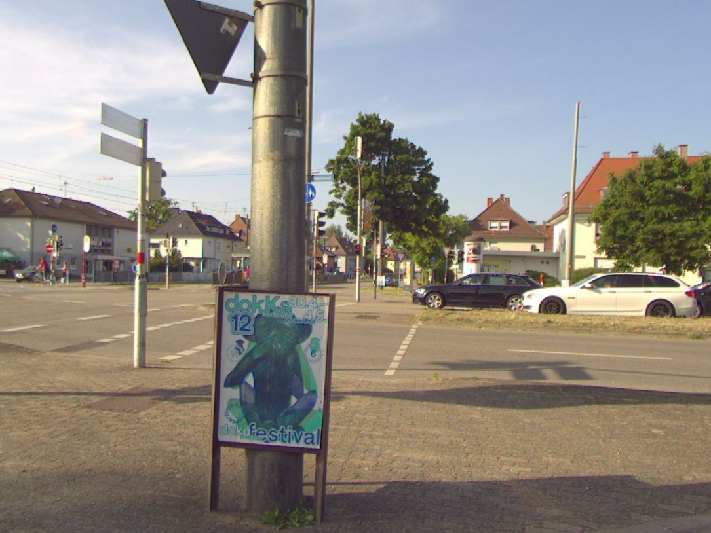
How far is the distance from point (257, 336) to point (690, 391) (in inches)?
248

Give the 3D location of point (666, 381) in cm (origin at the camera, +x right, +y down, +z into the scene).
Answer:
(421, 151, 940)

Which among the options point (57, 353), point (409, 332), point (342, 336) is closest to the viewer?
point (57, 353)

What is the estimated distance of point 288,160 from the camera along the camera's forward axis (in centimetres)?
371

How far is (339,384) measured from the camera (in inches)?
309

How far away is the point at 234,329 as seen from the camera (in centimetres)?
363

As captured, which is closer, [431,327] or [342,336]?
[342,336]

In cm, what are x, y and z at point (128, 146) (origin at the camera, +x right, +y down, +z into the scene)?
(-304, -155, 838)

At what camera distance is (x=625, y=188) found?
42611 mm

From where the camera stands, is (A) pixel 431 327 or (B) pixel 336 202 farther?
(B) pixel 336 202

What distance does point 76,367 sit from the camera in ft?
26.6

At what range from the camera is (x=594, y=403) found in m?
6.93

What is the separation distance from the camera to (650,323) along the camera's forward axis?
51.9 ft

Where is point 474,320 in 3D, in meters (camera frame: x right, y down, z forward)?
(2.89, 1.28, 16.38)

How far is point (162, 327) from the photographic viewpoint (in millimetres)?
13361

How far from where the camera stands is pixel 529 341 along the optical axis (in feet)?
43.1

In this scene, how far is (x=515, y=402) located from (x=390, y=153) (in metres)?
47.9

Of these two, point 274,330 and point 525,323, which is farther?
point 525,323

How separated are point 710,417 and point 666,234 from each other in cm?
3791

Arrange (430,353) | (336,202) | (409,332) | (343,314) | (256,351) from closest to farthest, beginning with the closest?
(256,351), (430,353), (409,332), (343,314), (336,202)

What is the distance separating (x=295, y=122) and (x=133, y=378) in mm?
4809

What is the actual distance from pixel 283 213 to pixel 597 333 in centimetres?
1290

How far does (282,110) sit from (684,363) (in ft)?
31.3
